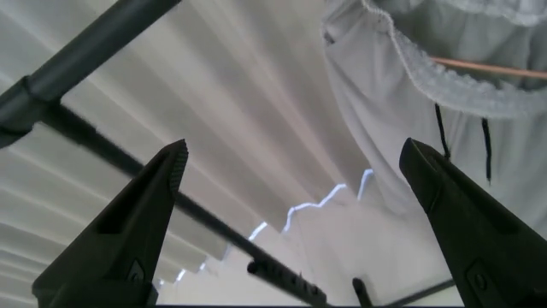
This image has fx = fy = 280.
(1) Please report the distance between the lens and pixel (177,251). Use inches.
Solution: 54.9
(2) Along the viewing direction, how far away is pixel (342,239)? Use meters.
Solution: 1.209
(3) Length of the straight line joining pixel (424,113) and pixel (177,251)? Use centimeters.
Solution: 136.5
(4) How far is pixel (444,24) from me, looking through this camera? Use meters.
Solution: 0.266
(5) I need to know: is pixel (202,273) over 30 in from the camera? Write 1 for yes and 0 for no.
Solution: 1
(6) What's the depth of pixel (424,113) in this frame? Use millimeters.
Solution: 335
